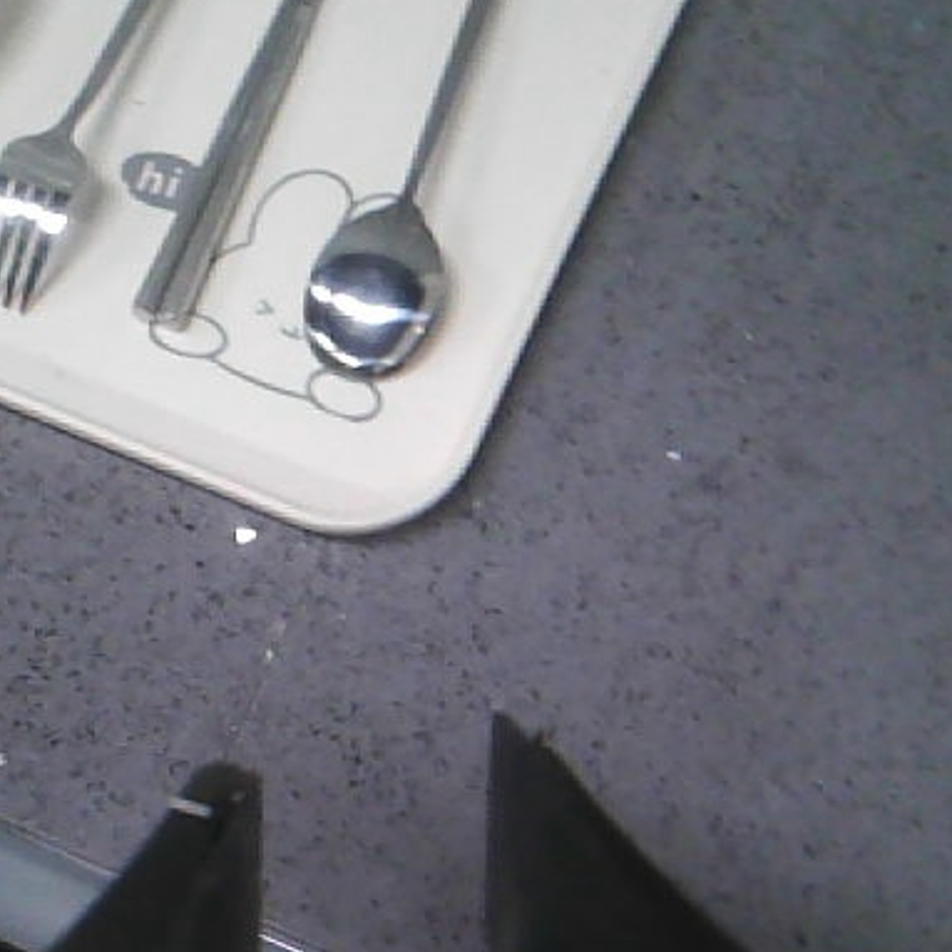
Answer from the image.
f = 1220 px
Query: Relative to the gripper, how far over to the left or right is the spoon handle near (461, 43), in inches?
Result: right: 1.0
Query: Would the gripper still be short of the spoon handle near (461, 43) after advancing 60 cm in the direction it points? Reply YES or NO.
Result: NO
